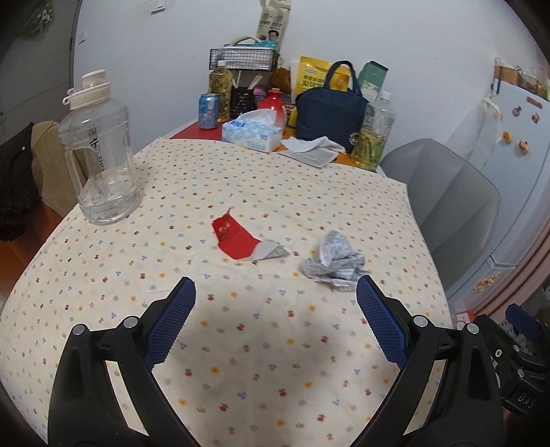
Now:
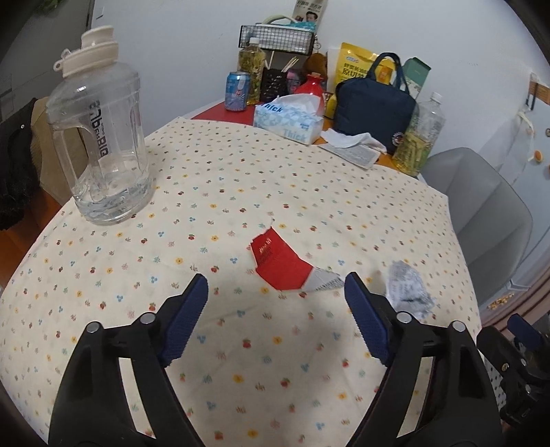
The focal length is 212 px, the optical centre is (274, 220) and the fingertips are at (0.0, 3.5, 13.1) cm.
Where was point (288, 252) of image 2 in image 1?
[243, 233]
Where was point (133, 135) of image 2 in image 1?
[125, 154]
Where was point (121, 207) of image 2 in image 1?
[117, 210]
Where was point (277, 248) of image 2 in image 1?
[235, 230]
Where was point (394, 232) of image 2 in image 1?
[342, 216]
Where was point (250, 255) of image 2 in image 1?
[214, 236]
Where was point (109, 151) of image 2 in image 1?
[106, 167]
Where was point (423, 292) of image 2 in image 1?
[350, 251]
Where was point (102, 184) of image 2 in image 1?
[102, 192]
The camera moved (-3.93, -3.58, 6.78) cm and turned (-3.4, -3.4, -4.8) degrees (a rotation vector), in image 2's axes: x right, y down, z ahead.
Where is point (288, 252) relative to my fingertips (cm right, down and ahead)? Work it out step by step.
Match in image 1: (243, 233)
Lens distortion: small
Without the rotation = (243, 233) rotated by (3.4, 3.4, 4.8) degrees = (255, 218)
Shift in y = 218 - 252 = -34 px
Pixels from centre = 218 - 220 = -2 px
Depth = (focal length * move down - pixels from centre * move ahead) / shift = (212 * (-3.58) - (-2) * 6.78) / (-34) = (-758.96 - (-13.56)) / (-34) = -745.4 / (-34) = 21.9 cm
Right of the camera = (x - centre x) * depth / focal length = (288 - 274) * 21.9 / 212 = 1.4 cm
Down from the camera = (y - centre y) * depth / focal length = (252 - 220) * 21.9 / 212 = 3.3 cm
Offset = (right, down, depth) - fingertips = (1.4, 3.3, 21.9) - (0.0, 3.5, 13.1) = (1.4, -0.2, 8.8) cm
Between the fingers? no
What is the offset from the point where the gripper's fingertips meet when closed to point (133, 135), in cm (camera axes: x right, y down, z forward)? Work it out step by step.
Match in image 1: (125, 154)
Lens distortion: too large to triangulate
Depth by eye ≈ 18.1 cm
Right of the camera ≈ -15.5 cm
Down from the camera ≈ -9.3 cm
Offset = (right, down, depth) - fingertips = (-15.5, -9.3, 18.1) - (0.0, 3.5, 13.1) = (-15.5, -12.8, 5.0) cm
Between the fingers? no
